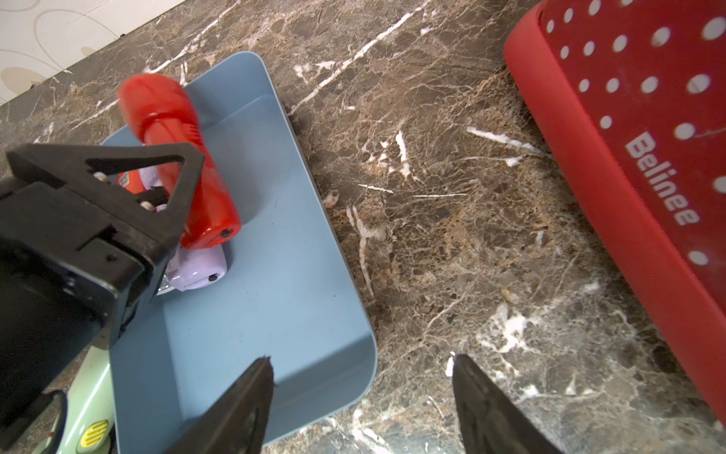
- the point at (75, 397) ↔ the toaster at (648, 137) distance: 39.1 cm.
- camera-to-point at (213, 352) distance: 21.0 cm.
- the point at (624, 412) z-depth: 14.8 cm.
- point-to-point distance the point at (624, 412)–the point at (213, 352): 28.3 cm.
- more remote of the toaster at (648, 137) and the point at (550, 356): The point at (550, 356).
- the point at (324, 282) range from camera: 20.2 cm.
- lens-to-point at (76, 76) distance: 33.8 cm.
